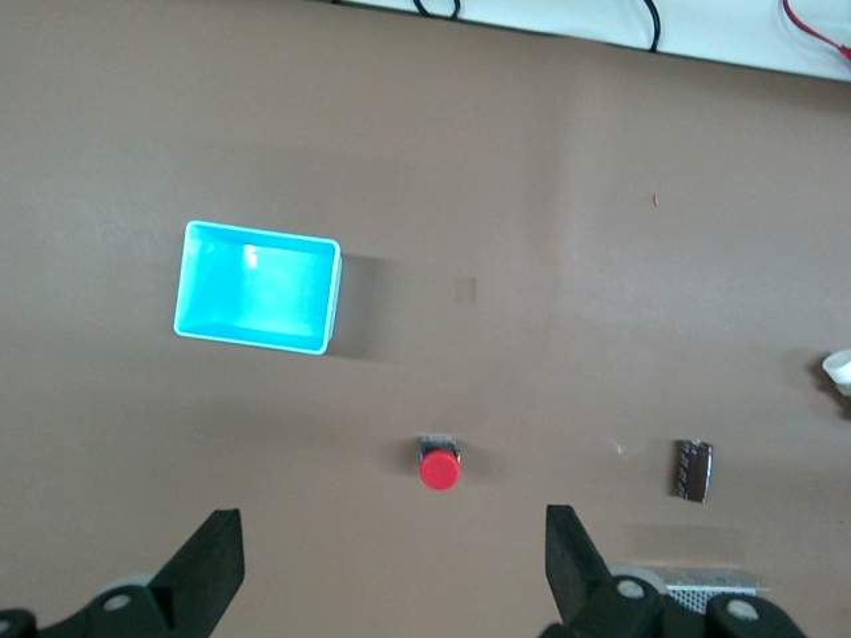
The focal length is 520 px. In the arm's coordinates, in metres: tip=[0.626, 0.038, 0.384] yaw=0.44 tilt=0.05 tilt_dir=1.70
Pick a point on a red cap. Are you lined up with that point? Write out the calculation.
Red cap: at (442, 465)
Where the gripper would land: (415, 368)
Gap right in the picture: about 0.025 m
Gap up in the picture: about -0.086 m
Picture right, in the arm's axes = (cos(yaw), sin(yaw)) = (cos(0.44), sin(0.44)) = (0.905, 0.426)
Picture up, in the arm's axes = (-sin(yaw), cos(yaw)) = (-0.426, 0.905)
Move = gap right * picture right + gap up * picture up = 0.025 * (0.905, 0.426) + (-0.086) * (-0.426, 0.905) = (0.059, -0.067) m
Target = tip + move = (0.626, 0.038) + (0.059, -0.067) = (0.685, -0.029) m
Length of the move = sqrt(0.059^2 + (-0.067)^2) = 0.089 m
Lined up (within 0.02 m)? 0.089 >= 0.02, so no
